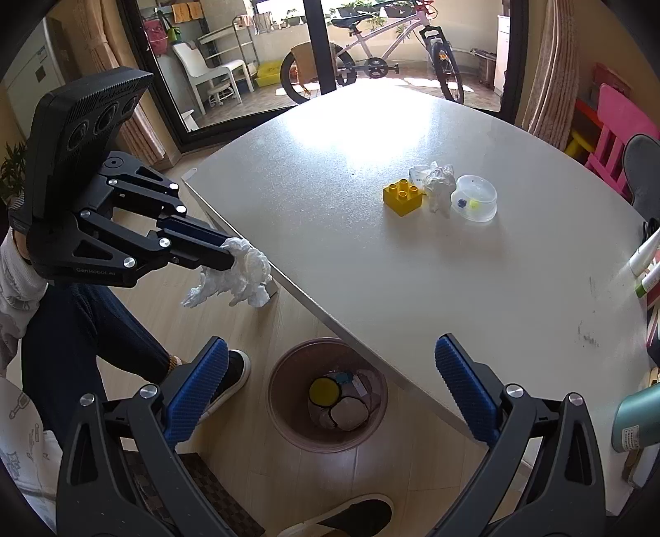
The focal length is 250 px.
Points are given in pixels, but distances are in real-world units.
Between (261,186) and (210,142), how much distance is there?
1526 millimetres

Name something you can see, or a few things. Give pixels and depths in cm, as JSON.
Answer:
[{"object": "bin", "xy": [328, 395], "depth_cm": 54.9}, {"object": "counter", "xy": [413, 264], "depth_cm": 22.5}, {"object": "tissue", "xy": [235, 275], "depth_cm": 16.5}]

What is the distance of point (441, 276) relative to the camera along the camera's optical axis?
0.21m

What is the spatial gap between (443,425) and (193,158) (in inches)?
75.13

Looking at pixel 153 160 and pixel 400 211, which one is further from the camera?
pixel 153 160

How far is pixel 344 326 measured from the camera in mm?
204

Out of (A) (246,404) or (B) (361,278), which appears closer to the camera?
(B) (361,278)

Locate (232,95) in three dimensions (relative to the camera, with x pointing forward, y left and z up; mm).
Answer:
(2085, 1038, 1827)

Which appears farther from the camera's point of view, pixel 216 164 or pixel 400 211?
pixel 216 164

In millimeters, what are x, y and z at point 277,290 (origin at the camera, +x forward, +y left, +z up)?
(760, 159, -67)

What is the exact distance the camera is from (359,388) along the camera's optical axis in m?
0.55

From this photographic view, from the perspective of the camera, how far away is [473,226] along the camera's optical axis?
9.46 inches

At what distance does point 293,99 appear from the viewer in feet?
4.65

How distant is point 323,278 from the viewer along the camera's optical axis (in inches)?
9.15

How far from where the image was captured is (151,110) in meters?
1.12

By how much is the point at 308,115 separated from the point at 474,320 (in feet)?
1.58

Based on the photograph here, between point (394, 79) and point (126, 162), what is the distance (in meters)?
2.41

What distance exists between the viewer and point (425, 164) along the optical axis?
0.31 meters
